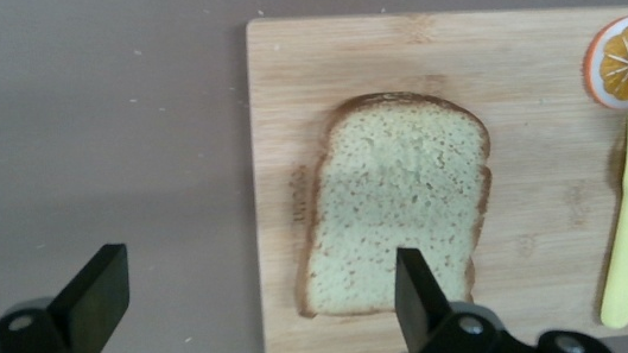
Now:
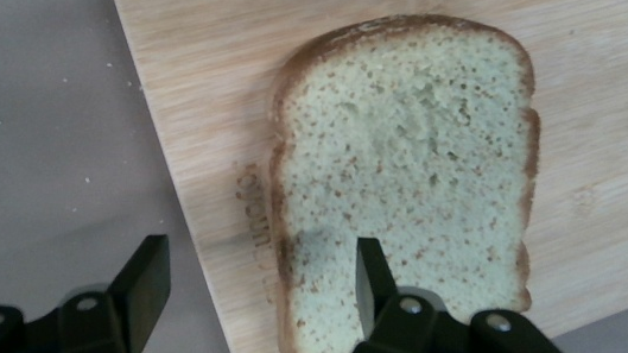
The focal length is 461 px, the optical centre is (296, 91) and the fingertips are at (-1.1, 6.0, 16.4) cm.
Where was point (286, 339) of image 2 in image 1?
[301, 284]
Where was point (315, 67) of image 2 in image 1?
[353, 113]
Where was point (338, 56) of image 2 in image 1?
[368, 110]
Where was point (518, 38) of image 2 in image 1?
[485, 120]
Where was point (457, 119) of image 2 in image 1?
[435, 163]
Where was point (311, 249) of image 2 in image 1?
[330, 225]
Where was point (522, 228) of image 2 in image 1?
[472, 248]
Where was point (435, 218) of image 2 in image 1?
[412, 225]
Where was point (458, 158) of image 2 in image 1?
[433, 188]
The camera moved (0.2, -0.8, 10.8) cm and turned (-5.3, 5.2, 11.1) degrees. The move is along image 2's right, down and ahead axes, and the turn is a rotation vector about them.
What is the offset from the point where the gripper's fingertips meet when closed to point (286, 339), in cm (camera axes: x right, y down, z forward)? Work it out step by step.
Same point in image 1: (301, 284)
Lens distortion: small
With the camera's turn undone = (301, 284) rotated by (5.3, -5.2, -11.1) degrees = (292, 235)
Parallax in y = 235 − 339 = -104 px
Pixels from centre = 235 − 91 = 144 px
Depth = (focal length × move down − pixels from centre × move ahead) ÷ parallax = (461 × (-0.8) − 144 × 10.8) ÷ (-104) = (-368.8 − 1555.2) ÷ (-104) = -1924 ÷ (-104) = 18.5 cm
Right of the camera = (x − centre x) × depth ÷ focal length = (286 − 296) × 18.5 ÷ 461 = -0.4 cm
Down from the camera = (y − centre y) × depth ÷ focal length = (339 − 91) × 18.5 ÷ 461 = 10.0 cm
Offset = (right, down, depth) − fingertips = (-0.4, 10.0, 18.5) − (-1.1, 6.0, 16.4) = (0.7, 4.0, 2.1) cm
Between the fingers? no
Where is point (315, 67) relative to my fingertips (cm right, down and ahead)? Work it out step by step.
Same point in image 1: (353, 113)
Lens distortion: small
With the camera's turn undone = (353, 113) rotated by (5.3, -5.2, -11.1) degrees = (310, 63)
Parallax in x = 310 − 315 = -5 px, too small to triangulate
Depth ≈ 15.3 cm
Right of the camera = (x − centre x) × depth ÷ focal length = (315 − 296) × 15.3 ÷ 461 = 0.6 cm
Down from the camera = (y − centre y) × depth ÷ focal length = (67 − 91) × 15.3 ÷ 461 = -0.8 cm
Offset = (right, down, depth) − fingertips = (0.6, -0.8, 15.3) − (-1.1, 6.0, 16.4) = (1.7, -6.8, -1.1) cm
Between the fingers? no
